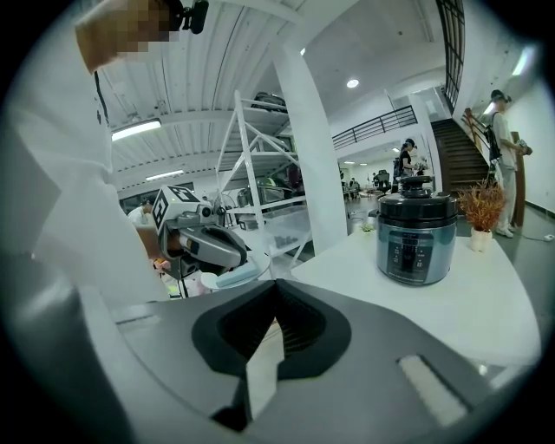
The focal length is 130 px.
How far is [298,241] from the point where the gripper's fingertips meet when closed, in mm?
1147

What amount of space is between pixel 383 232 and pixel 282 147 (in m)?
1.202

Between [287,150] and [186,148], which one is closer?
[287,150]

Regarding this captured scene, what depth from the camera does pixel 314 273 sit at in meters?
0.478

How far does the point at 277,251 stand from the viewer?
3.684 ft

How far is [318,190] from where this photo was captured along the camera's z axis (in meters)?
1.013

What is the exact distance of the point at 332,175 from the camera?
3.321ft

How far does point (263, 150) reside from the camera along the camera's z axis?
109.2 cm

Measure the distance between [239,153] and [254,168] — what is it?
651 millimetres

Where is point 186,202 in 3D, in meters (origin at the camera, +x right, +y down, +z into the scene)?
(-0.153, -0.026, 0.191)

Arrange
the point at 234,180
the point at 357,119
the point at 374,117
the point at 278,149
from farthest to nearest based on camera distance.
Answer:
1. the point at 357,119
2. the point at 374,117
3. the point at 234,180
4. the point at 278,149

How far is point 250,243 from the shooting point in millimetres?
1479

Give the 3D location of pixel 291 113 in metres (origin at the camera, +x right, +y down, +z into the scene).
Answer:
(0.120, -0.926, 0.972)

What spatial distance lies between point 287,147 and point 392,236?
125.7 cm

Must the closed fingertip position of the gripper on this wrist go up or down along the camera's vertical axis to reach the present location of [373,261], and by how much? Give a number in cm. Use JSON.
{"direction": "down", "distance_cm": 11.4}

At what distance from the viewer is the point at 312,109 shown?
36.09 inches

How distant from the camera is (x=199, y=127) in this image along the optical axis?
7.400 feet

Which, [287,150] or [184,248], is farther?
[287,150]

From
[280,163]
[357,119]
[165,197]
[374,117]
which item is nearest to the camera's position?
[165,197]

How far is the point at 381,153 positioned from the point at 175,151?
27.354 ft

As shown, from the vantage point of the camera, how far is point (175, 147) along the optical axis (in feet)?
8.656

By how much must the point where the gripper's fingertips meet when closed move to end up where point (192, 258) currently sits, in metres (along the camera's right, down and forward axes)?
(-0.143, 0.019, 0.096)

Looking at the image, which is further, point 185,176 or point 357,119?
point 357,119

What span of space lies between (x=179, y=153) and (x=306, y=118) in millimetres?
3868

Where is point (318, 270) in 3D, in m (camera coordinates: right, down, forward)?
(0.160, 0.209, 0.487)

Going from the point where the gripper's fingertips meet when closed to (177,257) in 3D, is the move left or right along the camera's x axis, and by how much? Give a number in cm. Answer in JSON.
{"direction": "left", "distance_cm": 16.2}

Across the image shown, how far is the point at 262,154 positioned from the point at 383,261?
3.392ft
